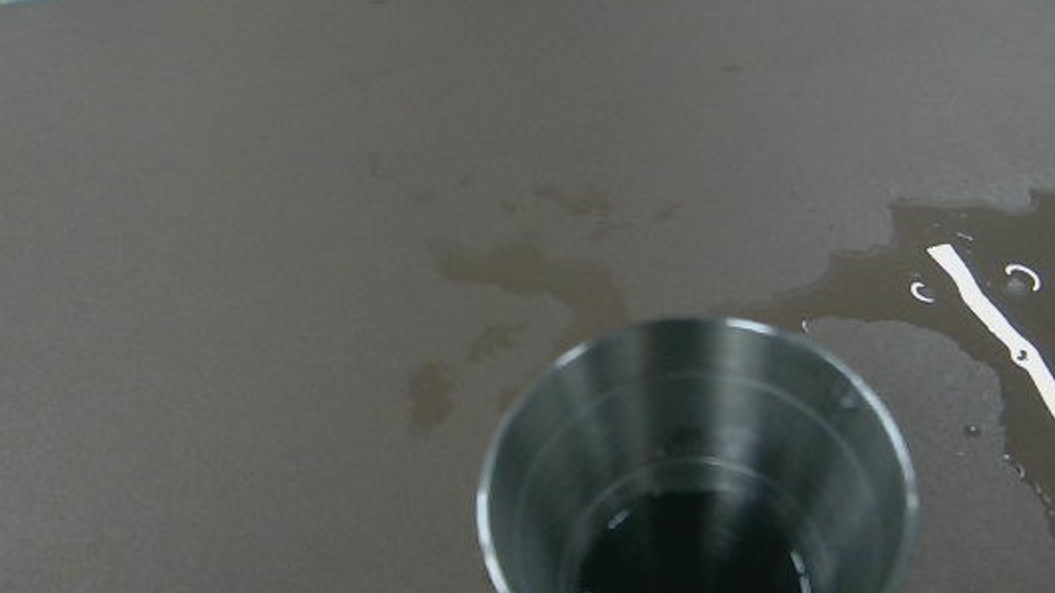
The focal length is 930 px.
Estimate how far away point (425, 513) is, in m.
0.232
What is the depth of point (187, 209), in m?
0.322
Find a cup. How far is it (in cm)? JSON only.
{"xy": [695, 497], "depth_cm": 13.6}
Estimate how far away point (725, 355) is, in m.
0.121
